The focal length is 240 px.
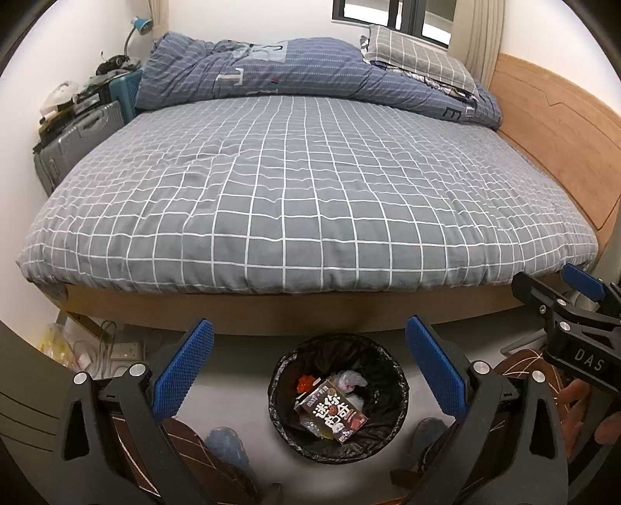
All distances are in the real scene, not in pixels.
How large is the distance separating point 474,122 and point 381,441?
1.528 meters

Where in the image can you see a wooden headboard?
(559, 131)

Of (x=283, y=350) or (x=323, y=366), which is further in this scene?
(x=283, y=350)

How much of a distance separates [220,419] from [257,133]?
2.625ft

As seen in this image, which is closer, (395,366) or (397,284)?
(397,284)

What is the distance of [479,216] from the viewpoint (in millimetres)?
364

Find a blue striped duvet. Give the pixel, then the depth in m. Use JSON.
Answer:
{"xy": [294, 78], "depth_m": 0.820}

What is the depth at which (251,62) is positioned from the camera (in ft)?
2.538

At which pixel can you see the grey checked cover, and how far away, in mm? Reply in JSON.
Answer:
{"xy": [303, 194], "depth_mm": 357}

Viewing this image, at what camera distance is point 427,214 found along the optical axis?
0.346 meters

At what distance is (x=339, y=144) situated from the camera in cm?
51.4

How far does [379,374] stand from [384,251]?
1.059 feet

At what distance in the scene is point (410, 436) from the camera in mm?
513

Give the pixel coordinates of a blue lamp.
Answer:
(140, 25)

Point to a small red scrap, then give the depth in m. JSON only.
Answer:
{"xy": [306, 382], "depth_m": 0.551}

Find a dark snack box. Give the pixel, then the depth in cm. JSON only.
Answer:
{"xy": [332, 411], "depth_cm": 47.0}

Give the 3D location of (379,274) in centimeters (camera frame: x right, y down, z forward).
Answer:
(9.6, 2.5, 31.0)

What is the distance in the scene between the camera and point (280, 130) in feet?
1.850

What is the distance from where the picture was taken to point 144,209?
12.50 inches

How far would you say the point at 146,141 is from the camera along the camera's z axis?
1.771 ft

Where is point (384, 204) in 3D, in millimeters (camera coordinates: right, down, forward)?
(118, -79, 348)

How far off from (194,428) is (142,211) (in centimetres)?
62.2

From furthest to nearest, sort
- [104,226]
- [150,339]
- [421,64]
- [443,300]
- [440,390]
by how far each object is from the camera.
[421,64]
[150,339]
[443,300]
[104,226]
[440,390]
